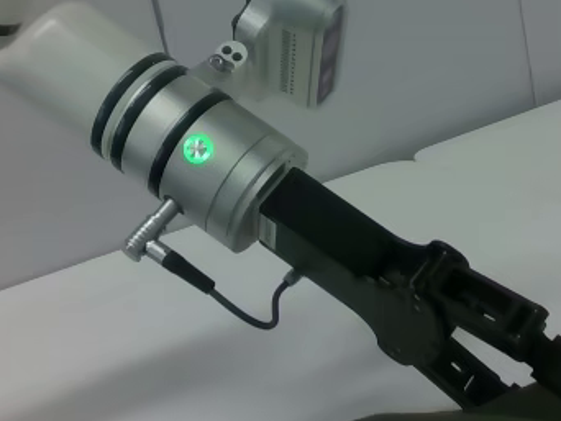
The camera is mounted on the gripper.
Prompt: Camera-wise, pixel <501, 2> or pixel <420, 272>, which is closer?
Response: Pixel <420, 272>

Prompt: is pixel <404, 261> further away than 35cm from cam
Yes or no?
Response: Yes

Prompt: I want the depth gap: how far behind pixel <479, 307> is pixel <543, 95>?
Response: 65.4cm

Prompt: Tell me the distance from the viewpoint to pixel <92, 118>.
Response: 47.4cm

